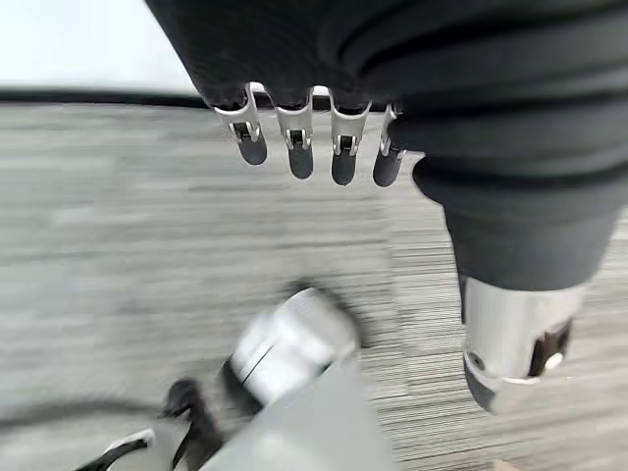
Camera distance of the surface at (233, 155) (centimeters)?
67.3 centimeters
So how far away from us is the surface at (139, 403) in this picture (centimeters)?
53.5 centimeters
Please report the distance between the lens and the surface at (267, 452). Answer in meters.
0.200 meters
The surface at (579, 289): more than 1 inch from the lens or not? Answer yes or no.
Yes
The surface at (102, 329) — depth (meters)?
0.550 meters
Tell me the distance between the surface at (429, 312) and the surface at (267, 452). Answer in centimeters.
56.1 centimeters
